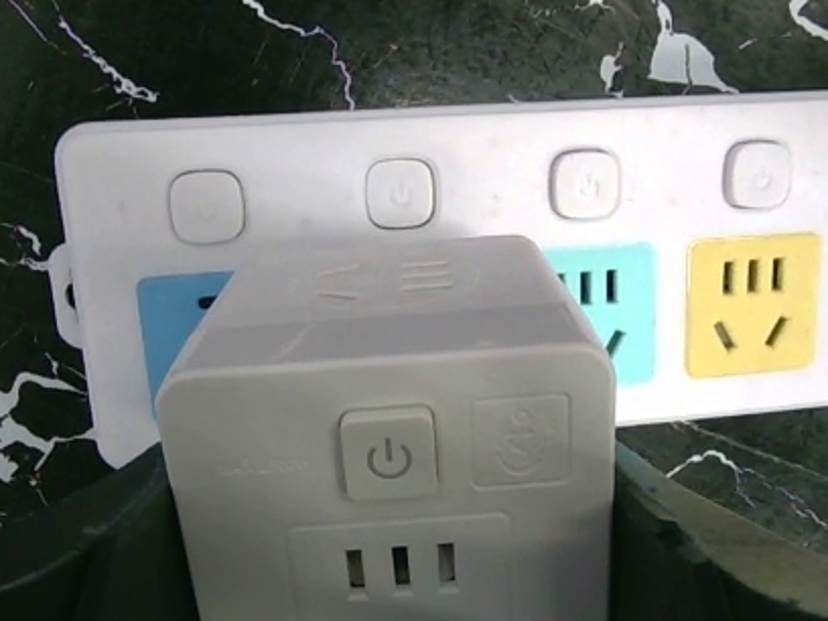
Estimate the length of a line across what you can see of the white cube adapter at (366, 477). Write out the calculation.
True size: about 5.8 cm
Edge pixels: (175, 492), (612, 460)
Apparent size = sqrt((612 - 175)^2 + (492 - 460)^2) = 438 px
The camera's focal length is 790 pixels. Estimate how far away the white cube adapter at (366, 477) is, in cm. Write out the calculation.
Distance = focal length * true size / apparent size = 790 * 5.8 / 438 = 10.5 cm
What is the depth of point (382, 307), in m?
0.12
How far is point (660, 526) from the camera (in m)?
0.10
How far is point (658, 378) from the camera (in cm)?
19.2
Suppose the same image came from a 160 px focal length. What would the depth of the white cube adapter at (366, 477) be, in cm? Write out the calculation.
Distance = focal length * true size / apparent size = 160 * 5.8 / 438 = 2.1 cm
